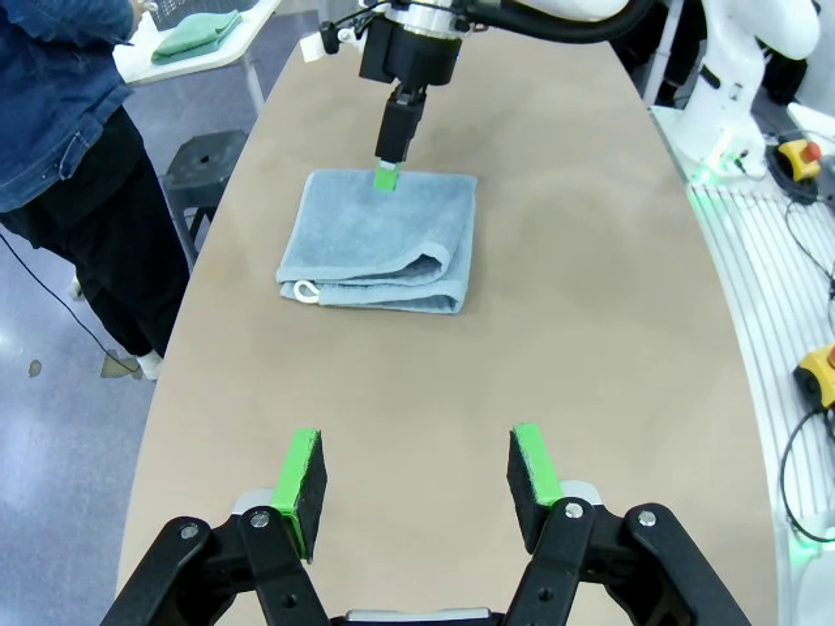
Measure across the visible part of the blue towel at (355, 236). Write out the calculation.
Actual size ≈ 19.7 cm
Edges: (293, 232), (471, 245)
Size in the image = √((471 − 293)² + (245 − 232)²) = 178 px
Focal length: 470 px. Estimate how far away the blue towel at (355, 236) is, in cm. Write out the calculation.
Depth = focal length × actual size / size in the image = 470 × 19.7 / 178 = 52.0 cm
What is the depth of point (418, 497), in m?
0.364
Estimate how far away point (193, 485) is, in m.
0.371
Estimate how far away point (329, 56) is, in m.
0.737
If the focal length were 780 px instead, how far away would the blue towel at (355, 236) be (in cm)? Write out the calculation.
Depth = focal length × actual size / size in the image = 780 × 19.7 / 178 = 86.3 cm
